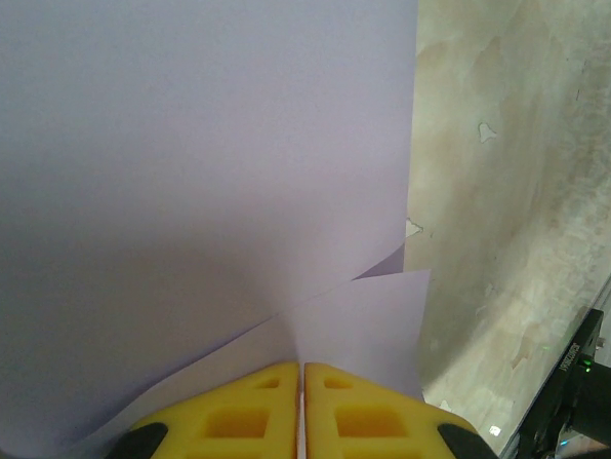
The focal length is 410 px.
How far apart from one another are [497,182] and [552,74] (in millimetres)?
63

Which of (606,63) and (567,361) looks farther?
(567,361)

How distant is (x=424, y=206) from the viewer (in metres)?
0.123

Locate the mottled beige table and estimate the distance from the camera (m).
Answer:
(510,191), 0.172 m

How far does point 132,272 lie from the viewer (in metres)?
0.062

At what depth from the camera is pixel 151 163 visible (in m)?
0.061

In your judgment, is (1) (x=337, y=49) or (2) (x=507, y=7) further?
(2) (x=507, y=7)

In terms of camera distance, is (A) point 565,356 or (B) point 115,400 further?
(A) point 565,356

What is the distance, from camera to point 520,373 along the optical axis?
10.04 inches

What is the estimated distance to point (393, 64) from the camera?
0.098 m

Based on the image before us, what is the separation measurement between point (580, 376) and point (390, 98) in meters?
0.357

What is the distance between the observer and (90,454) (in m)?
0.063

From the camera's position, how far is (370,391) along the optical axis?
0.075 meters

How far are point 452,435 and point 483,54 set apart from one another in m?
0.117

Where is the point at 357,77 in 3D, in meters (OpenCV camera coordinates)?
(0.011, -0.034, 0.090)

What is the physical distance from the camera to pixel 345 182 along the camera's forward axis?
9.4 cm

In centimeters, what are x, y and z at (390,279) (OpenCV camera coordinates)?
(2.4, 1.4, 11.7)

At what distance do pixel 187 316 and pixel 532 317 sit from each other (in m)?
0.241
